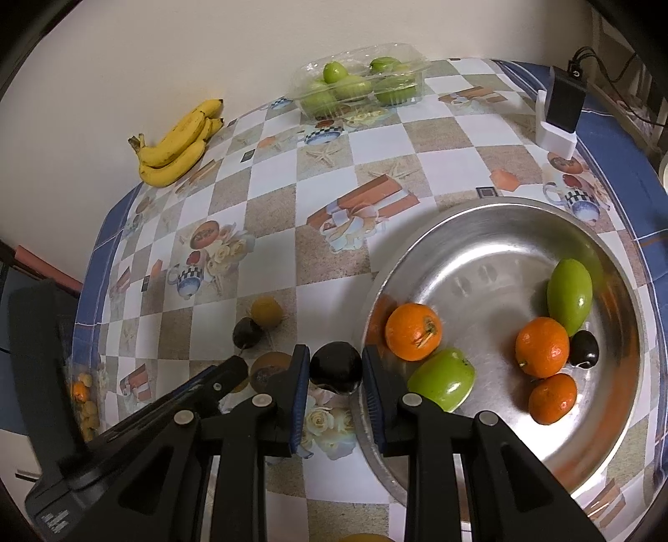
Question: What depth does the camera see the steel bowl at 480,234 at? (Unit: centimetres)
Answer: The depth is 16.5 centimetres.

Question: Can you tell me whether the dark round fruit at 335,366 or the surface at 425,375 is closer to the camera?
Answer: Looks like the dark round fruit at 335,366.

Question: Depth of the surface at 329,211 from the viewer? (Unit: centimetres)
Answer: About 23.3 centimetres from the camera.

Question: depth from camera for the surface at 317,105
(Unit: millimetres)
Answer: Looks like 263 millimetres.

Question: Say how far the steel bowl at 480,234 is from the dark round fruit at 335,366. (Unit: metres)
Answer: I'd say 0.142 metres.

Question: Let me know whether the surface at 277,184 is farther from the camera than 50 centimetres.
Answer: nope

